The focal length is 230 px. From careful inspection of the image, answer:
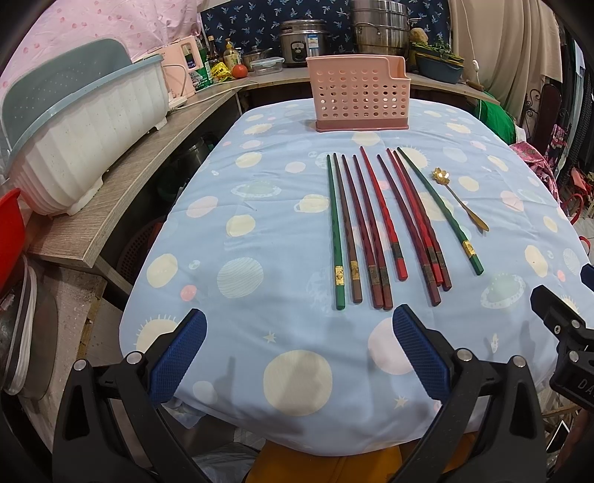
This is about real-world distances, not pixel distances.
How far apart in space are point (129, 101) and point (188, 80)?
0.461 metres

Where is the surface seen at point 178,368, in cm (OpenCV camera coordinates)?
(-5.0, 5.4, 7.6)

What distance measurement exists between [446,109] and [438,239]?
0.526 m

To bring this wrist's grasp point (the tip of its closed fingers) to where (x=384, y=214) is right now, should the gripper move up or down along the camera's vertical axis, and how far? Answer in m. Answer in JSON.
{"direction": "up", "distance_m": 0.064}

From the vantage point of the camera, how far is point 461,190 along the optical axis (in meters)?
0.250

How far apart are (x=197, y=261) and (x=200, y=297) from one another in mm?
47

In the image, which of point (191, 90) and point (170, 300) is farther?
point (191, 90)

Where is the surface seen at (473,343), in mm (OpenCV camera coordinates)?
(148, 86, 136)

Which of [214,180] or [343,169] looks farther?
[214,180]

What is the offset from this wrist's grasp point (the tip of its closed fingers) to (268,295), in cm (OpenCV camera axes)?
(-2.6, 1.4, 6.9)

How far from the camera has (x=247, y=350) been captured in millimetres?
168

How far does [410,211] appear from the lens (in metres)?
0.240

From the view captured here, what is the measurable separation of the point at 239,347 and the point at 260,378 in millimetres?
32

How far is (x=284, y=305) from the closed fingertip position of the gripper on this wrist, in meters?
0.066

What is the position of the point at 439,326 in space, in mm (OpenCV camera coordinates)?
(118, 71, 154)

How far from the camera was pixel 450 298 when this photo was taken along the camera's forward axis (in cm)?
16.7

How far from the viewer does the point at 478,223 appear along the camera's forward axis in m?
0.207

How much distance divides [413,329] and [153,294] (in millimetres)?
249

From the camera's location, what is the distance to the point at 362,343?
0.527 ft

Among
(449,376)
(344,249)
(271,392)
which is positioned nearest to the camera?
(449,376)

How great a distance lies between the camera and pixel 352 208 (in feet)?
0.835

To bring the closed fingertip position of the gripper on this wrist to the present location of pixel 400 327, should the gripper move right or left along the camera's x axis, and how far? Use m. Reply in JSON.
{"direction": "right", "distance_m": 0.053}

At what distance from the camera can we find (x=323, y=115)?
0.377 metres

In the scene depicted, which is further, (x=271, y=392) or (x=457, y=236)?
(x=457, y=236)

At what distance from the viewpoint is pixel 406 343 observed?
0.093 meters

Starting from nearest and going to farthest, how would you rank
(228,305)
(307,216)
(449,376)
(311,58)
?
(449,376), (228,305), (307,216), (311,58)

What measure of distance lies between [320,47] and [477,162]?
0.942 m
